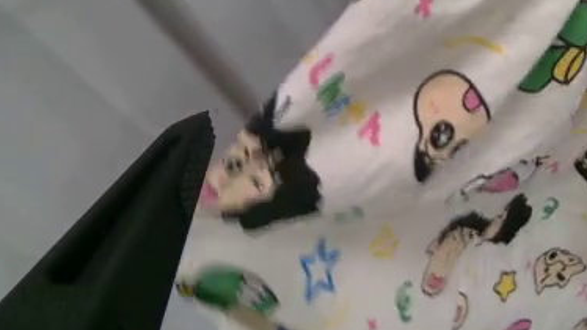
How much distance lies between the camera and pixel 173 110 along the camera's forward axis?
1.016 meters

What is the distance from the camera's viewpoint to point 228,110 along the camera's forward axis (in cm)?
111.1

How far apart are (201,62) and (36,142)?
0.320 m

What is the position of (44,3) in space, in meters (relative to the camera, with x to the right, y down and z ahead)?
(-0.374, -0.247, 0.828)

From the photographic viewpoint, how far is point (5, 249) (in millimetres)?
921

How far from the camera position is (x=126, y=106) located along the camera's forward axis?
961mm

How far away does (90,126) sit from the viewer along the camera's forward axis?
93.3 centimetres

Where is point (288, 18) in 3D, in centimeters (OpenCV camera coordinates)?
(-0.9, -31.8, 111.0)

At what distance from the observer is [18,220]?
3.001 ft

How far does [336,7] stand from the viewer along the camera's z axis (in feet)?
3.834

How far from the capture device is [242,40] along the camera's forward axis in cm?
106.3

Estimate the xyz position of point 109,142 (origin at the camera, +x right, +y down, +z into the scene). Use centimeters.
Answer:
(-32.2, -4.2, 96.5)

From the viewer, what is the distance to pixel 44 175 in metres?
0.914
